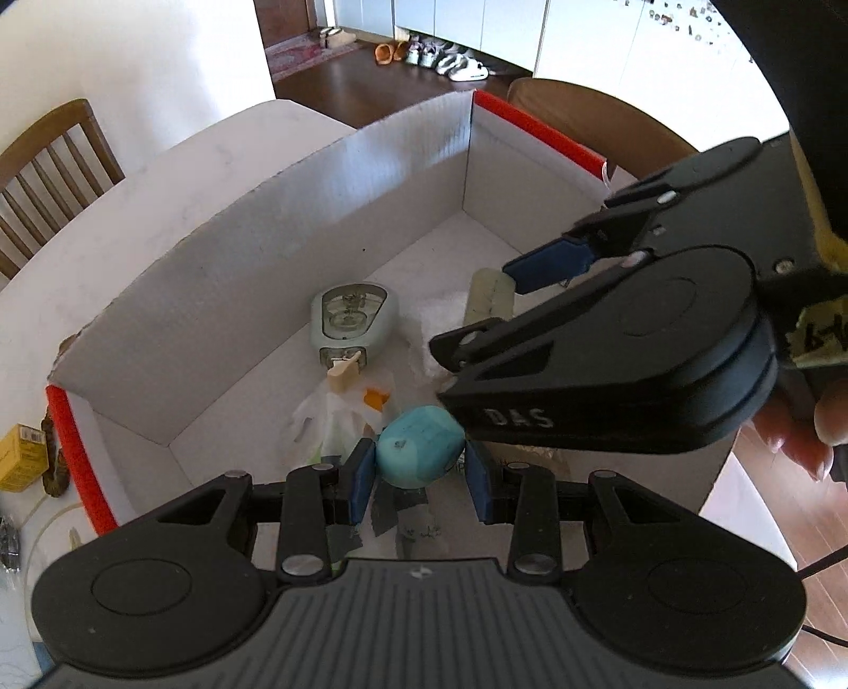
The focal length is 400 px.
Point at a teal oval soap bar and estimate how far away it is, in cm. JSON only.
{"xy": [422, 443], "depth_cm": 14.5}
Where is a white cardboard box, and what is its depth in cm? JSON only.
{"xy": [186, 381], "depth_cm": 19.5}
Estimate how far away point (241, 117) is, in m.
0.369
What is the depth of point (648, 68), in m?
1.065
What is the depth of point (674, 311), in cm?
6.2
